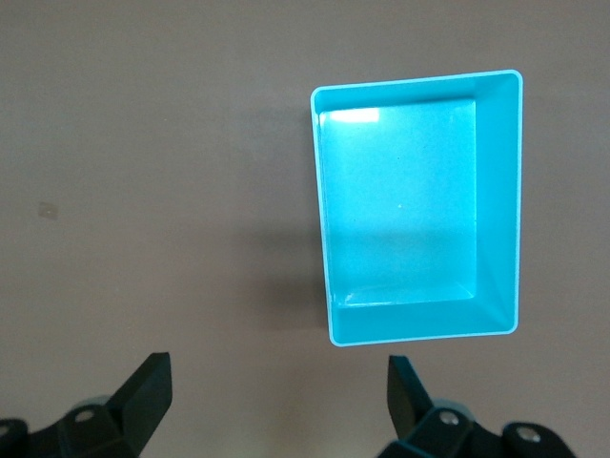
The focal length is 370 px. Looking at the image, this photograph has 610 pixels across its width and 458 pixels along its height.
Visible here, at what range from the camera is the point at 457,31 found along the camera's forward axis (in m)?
0.495

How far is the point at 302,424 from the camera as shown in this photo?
0.602 metres

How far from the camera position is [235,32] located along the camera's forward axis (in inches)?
19.62

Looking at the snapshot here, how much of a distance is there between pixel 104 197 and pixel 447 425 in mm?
564

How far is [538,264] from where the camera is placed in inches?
21.64

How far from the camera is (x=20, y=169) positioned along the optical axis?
1.754ft

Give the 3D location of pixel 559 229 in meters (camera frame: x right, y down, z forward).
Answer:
(0.373, -0.002, 0.540)

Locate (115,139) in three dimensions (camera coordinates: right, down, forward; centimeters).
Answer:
(-27.5, -13.0, 52.6)

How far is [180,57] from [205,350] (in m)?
0.435

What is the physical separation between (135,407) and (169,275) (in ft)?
1.537

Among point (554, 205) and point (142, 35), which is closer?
point (142, 35)

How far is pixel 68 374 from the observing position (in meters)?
0.592

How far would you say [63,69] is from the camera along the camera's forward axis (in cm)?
50.9

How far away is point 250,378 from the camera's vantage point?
0.589m

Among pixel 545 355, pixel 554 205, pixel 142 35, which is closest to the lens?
pixel 142 35

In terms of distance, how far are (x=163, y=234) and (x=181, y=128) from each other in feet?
0.516

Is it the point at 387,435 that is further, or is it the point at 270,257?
the point at 387,435
